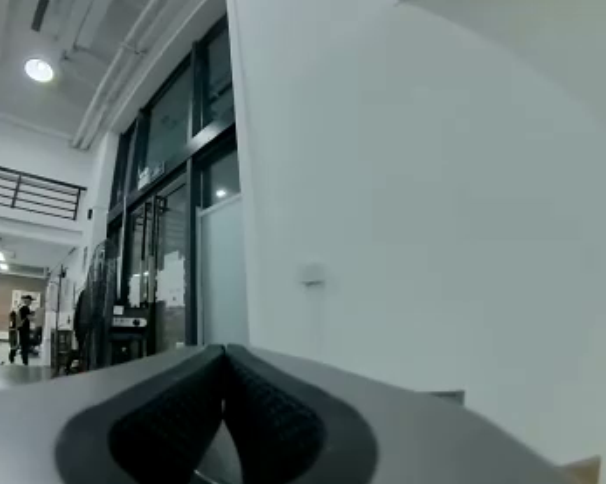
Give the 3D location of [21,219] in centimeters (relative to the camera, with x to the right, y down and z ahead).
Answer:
(-492.5, -30.4, 296.9)

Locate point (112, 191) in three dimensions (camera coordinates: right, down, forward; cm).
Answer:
(-330.6, -87.3, 376.3)

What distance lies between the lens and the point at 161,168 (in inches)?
101.54

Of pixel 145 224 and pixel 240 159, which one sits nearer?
pixel 240 159

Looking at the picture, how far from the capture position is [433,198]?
3.035 feet

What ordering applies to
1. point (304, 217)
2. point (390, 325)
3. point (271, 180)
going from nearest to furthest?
point (390, 325), point (304, 217), point (271, 180)

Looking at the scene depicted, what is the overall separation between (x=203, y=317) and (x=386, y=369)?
4.996ft

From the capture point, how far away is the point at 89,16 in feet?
7.051

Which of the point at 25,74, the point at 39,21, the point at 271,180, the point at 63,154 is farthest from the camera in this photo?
the point at 63,154

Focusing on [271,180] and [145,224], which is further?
[145,224]

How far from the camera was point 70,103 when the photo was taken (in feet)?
11.147

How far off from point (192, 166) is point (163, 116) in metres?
1.768

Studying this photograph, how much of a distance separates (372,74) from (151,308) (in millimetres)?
2752

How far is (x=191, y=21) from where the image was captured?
97.92 inches

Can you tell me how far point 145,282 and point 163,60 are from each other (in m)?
3.149

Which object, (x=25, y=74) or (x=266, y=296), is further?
(x=25, y=74)

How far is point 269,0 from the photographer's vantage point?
1.571 m

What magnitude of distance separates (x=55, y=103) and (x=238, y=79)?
190.20 inches

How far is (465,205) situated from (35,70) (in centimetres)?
567.4

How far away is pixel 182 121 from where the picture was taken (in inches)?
110.90

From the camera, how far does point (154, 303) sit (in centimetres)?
243.0

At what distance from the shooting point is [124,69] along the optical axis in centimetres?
298.4

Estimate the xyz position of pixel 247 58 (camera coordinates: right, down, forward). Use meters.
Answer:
(-0.335, -1.322, 1.617)
